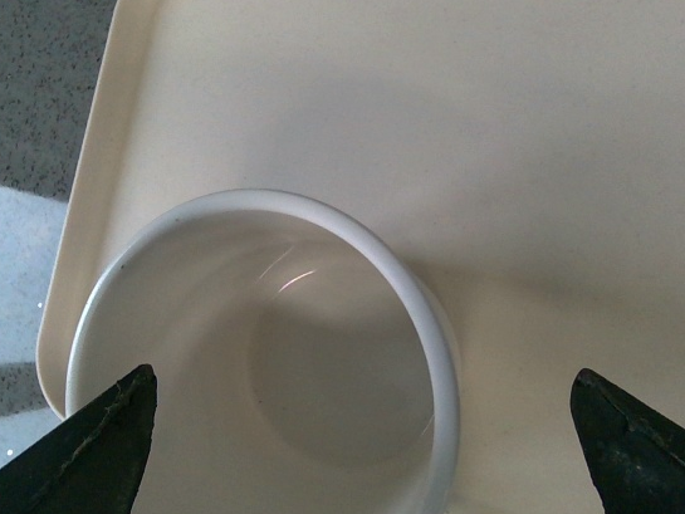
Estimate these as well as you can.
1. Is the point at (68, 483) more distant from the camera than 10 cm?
No.
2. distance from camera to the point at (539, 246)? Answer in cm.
Looks like 17.8 cm.
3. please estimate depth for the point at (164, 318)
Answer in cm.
Approximately 13.6 cm.
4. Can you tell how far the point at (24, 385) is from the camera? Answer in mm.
Roughly 232 mm.
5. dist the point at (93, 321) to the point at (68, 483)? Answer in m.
That's roughly 0.059 m.
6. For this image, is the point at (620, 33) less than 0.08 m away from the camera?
No.
